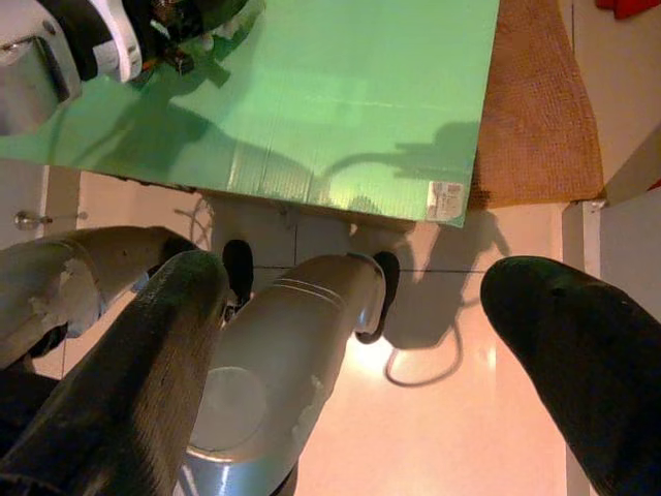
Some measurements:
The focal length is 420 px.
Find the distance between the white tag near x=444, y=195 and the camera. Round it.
31 cm

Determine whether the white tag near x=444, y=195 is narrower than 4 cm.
yep

